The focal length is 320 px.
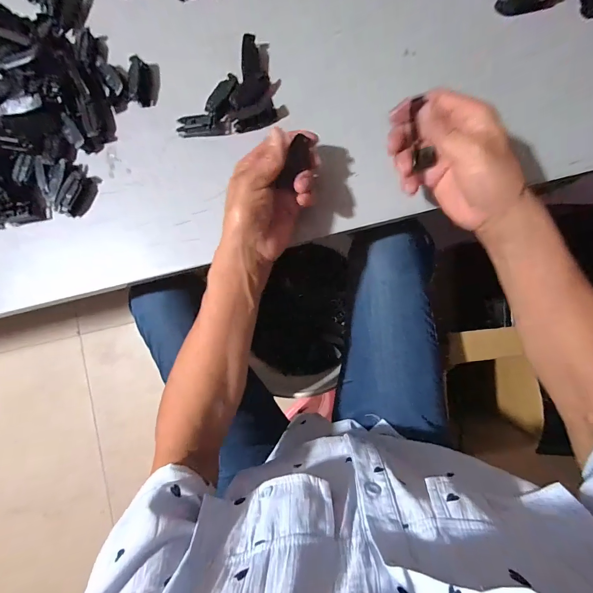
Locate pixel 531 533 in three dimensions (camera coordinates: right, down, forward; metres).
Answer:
(0.161, 0.162, 0.223)

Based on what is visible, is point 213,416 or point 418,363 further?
point 418,363

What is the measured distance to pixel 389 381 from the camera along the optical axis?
40.3 cm

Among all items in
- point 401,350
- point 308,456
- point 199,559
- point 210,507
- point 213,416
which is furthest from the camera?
point 401,350

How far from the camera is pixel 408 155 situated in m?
0.290

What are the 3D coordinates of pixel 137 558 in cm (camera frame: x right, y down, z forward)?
(-10.3, 17.1, 21.1)

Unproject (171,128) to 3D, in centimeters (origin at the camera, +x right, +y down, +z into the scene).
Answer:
(-13.9, -18.7, 36.1)

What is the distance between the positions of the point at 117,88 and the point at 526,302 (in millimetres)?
469

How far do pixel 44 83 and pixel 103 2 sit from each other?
129mm

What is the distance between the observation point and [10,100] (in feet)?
1.126

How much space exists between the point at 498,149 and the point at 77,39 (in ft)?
1.478

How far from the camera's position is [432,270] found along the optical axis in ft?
1.574

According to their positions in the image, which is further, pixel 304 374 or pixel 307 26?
pixel 304 374

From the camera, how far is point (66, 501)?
4.937 feet

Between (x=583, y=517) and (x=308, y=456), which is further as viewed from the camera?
(x=308, y=456)

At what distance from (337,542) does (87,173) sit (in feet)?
1.411

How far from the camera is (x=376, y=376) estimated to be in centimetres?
41.3

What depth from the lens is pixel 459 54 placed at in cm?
64.7

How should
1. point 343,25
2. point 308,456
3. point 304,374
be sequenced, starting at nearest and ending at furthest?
point 308,456, point 343,25, point 304,374

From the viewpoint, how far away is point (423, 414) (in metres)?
0.408

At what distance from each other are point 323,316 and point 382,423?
302 mm

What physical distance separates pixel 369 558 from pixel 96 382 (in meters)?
0.938

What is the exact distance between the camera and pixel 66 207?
14.06 inches
